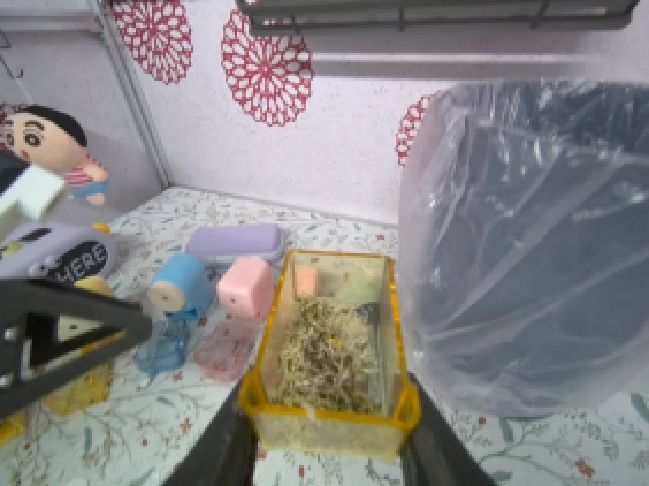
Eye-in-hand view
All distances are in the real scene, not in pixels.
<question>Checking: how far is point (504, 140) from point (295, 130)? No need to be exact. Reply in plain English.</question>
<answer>A string stretched from point (504, 140) to point (295, 130) would measure 498 mm.</answer>
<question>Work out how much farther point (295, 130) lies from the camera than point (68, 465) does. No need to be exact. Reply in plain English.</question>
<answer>The range offset of point (295, 130) beyond point (68, 465) is 309 mm.</answer>
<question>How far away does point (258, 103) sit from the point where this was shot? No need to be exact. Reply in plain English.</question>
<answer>From the viewpoint of this photo, point (258, 103) is 598 mm away.</answer>
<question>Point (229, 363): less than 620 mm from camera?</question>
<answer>yes</answer>
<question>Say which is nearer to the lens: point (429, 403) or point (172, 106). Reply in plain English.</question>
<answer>Of point (429, 403) and point (172, 106), the shallower in depth is point (429, 403).</answer>
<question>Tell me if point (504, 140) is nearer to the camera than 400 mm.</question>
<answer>yes</answer>
